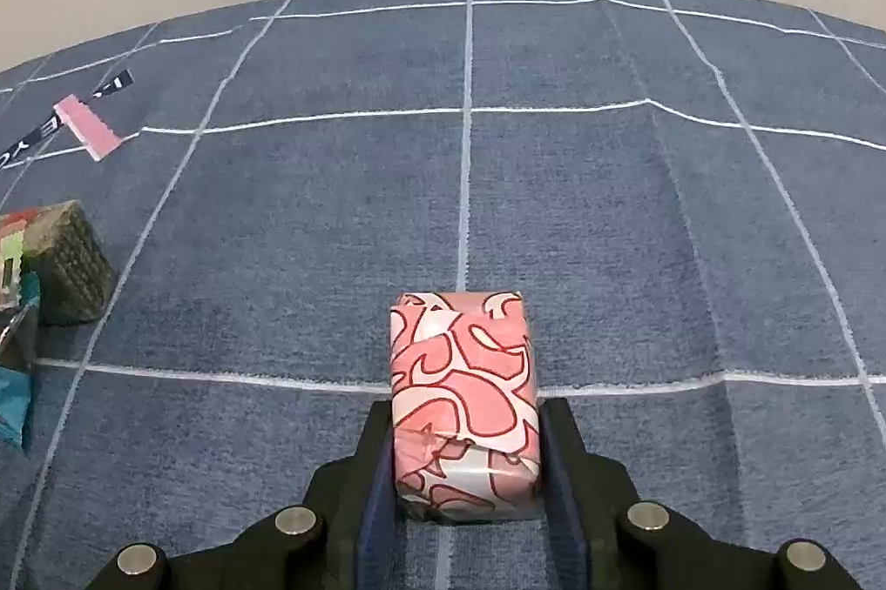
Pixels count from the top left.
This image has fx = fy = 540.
> If a grasp were aimed at the exact centre of this view, on which side of the pink strip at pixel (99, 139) would the gripper close, left or right?
(A) left (B) right
(B)
> If a spotlight crossed the photo starting at the right edge, would it light the pink strip after or before lighting the centre?
(A) after (B) before
(A)
